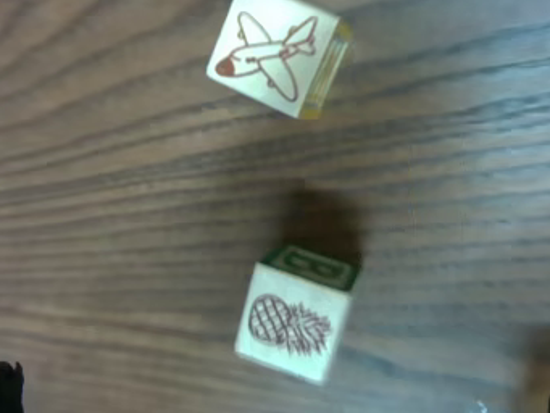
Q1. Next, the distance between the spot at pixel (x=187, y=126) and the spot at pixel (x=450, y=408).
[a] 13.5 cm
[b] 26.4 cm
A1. [a] 13.5 cm

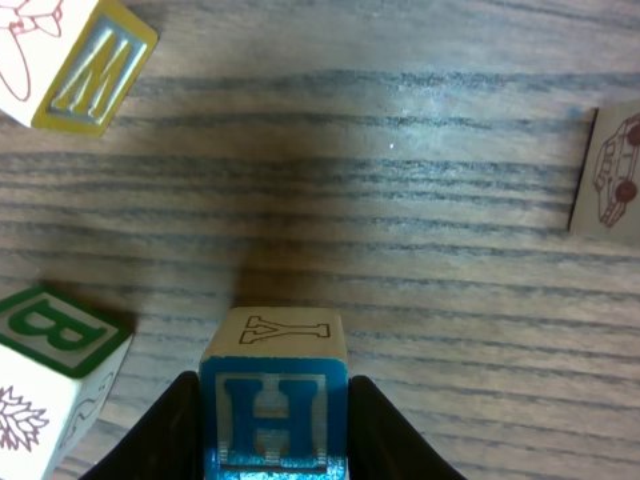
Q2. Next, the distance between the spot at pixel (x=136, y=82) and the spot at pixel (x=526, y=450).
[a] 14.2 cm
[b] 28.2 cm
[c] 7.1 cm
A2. [a] 14.2 cm

